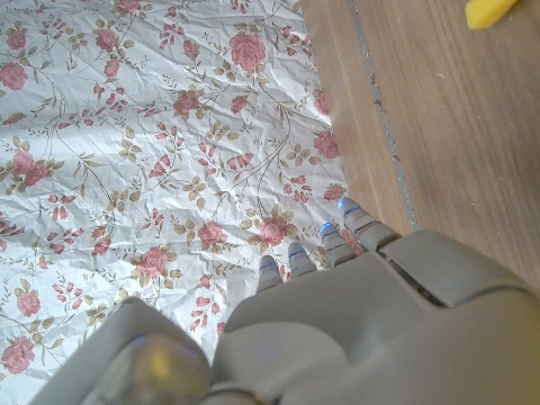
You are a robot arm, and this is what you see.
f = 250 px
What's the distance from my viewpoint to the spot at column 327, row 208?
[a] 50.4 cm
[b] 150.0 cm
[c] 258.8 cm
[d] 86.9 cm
a
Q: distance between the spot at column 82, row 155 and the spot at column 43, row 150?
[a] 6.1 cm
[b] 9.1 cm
b
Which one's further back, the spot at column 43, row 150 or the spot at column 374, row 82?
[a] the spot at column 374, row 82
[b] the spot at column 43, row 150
b
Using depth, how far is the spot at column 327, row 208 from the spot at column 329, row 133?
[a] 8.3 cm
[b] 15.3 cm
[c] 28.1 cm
b
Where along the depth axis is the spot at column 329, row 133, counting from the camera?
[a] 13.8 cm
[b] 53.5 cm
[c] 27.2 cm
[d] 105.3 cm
b
